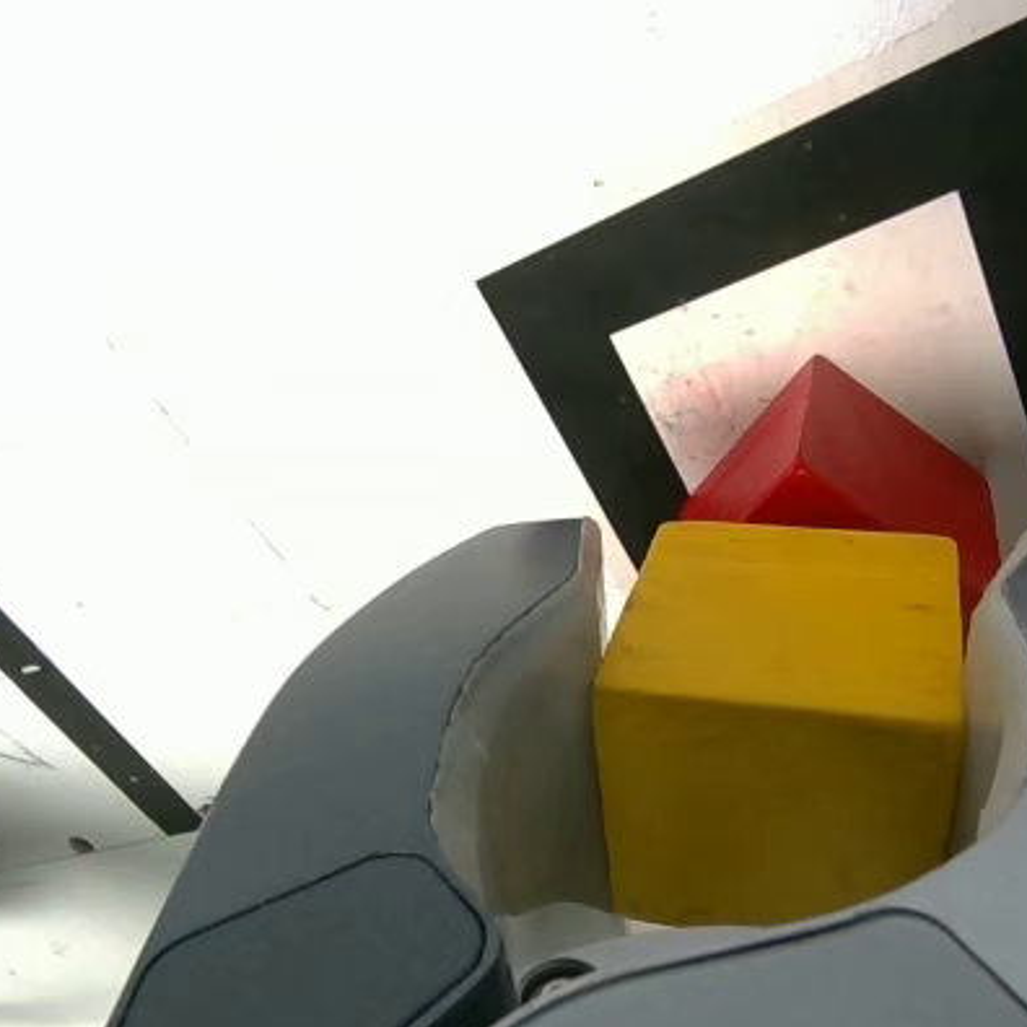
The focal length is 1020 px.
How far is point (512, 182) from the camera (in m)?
0.167
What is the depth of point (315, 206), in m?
0.178
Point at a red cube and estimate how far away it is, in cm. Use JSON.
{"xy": [826, 460], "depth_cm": 15.0}
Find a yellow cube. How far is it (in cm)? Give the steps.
Position in the image: (779, 675)
Endpoints: (595, 724), (960, 724)
Size in pixels = 960 - 595 = 365 px
Real size ≈ 3.7 cm
Depth = focal length * real size / size in pixels = 1020 * 3.7 / 365 = 10.3 cm
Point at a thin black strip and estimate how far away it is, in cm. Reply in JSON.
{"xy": [1, 636], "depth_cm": 27.4}
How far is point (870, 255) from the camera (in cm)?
16.1
